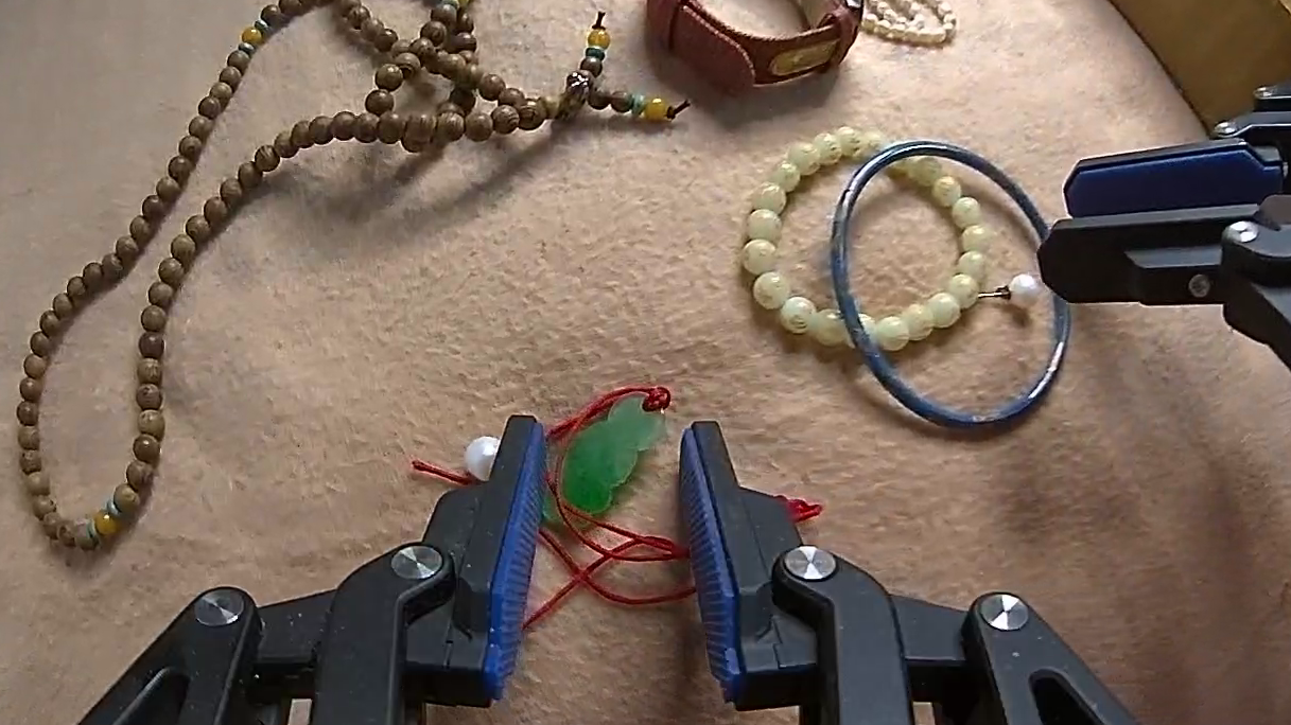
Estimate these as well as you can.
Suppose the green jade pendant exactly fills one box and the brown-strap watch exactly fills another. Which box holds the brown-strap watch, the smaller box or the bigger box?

the bigger box

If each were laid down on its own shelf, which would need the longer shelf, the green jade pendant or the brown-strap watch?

the brown-strap watch

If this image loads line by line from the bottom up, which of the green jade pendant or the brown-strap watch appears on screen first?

the green jade pendant

